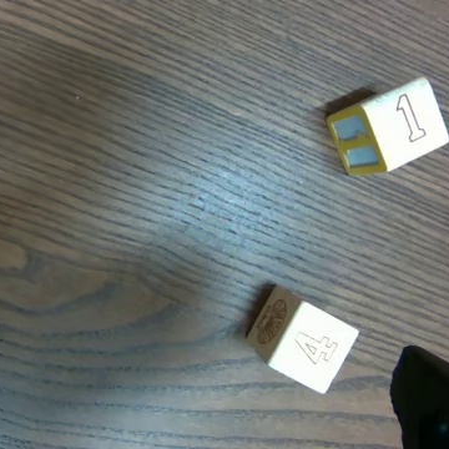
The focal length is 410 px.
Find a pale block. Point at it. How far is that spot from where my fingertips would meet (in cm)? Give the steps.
Where the fingertips would meet: pixel (171, 369), depth: about 9.5 cm
Pale block: pixel (301, 338), depth: about 16.3 cm
Forward = object depth - fingertip depth = 16.3 - 9.5 = 6.8 cm
Right of the fingertips: about 5.1 cm
Down from the fingertips: about 1.2 cm
Total distance = sqrt(forward^2 + right^2 + down^2) = sqrt(6.8^2 + 5.1^2 + 1.2^2) = 8.6 cm
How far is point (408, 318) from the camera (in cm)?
20.2
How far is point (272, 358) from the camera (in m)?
0.161
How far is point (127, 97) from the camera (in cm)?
17.6
